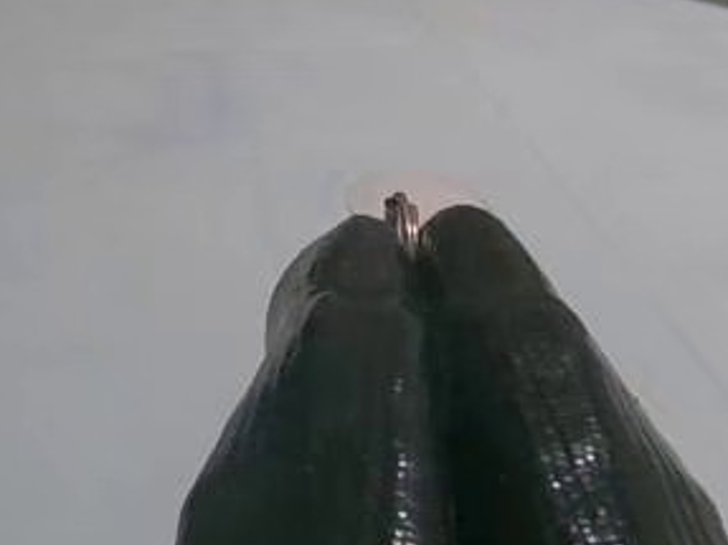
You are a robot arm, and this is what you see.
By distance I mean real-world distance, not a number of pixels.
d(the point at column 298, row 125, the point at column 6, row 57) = 13.3 centimeters
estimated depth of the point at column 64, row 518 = 20.3 centimeters
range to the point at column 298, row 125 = 39.1 centimeters
